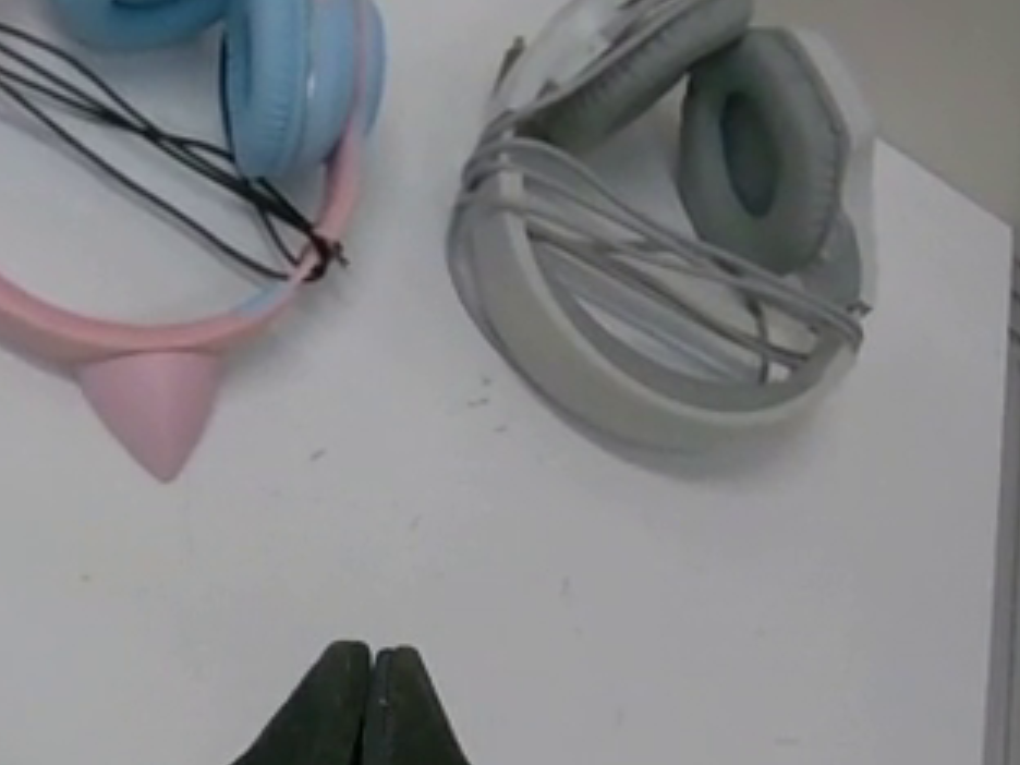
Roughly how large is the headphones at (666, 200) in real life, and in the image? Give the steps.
True span ~ 19.9 cm
Edges: (514, 48), (840, 374)
Span in pixels = sqrt((840 - 514)**2 + (374 - 48)**2) = 461 px
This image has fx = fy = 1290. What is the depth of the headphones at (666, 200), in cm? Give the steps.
Depth = focal length * true span / span in pixels = 1290 * 19.9 / 461 = 55.7 cm
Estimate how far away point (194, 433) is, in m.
0.468
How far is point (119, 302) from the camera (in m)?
0.479
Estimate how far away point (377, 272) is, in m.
0.538
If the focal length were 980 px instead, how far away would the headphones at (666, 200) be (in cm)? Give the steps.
Depth = focal length * true span / span in pixels = 980 * 19.9 / 461 = 42.3 cm
